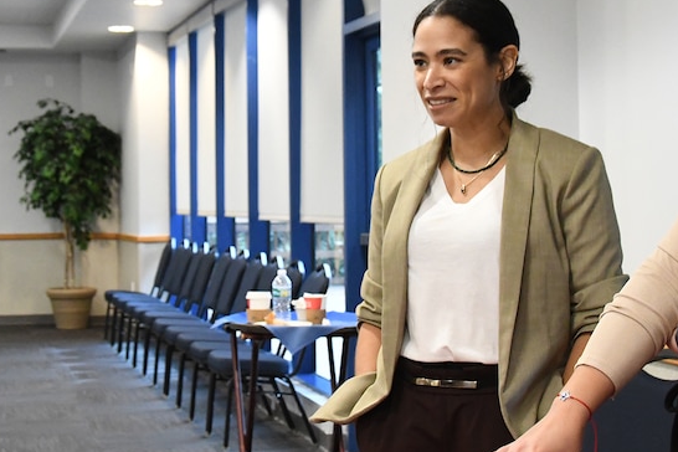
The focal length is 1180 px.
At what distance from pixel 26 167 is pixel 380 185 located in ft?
35.9

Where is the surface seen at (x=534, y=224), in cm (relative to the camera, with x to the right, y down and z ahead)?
(36, 0, 222)

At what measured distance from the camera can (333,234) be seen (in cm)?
769

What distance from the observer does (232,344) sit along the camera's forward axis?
4.94 meters

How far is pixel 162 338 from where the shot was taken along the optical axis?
8290mm

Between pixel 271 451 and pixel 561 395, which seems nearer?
pixel 561 395

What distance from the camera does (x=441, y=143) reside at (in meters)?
2.43

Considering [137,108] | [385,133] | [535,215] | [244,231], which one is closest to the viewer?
[535,215]

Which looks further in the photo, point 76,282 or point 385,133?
point 76,282

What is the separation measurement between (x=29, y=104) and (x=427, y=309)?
38.9ft

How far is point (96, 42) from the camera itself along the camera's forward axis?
1251cm

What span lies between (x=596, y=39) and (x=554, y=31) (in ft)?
0.44

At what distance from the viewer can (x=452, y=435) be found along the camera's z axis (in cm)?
219

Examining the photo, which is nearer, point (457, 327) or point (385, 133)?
point (457, 327)

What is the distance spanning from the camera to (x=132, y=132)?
12369 mm

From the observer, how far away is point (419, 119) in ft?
13.2

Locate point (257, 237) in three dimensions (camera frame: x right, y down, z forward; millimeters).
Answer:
(-622, 89, 9006)

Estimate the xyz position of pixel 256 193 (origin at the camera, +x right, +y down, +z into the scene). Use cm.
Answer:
(-63, -25, 899)

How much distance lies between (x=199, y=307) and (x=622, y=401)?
22.5ft

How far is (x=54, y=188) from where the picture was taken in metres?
12.7

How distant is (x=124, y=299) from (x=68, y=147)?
317 centimetres

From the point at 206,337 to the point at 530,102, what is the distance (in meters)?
4.42

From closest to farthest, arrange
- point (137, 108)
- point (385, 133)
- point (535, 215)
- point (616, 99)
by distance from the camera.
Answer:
1. point (535, 215)
2. point (616, 99)
3. point (385, 133)
4. point (137, 108)
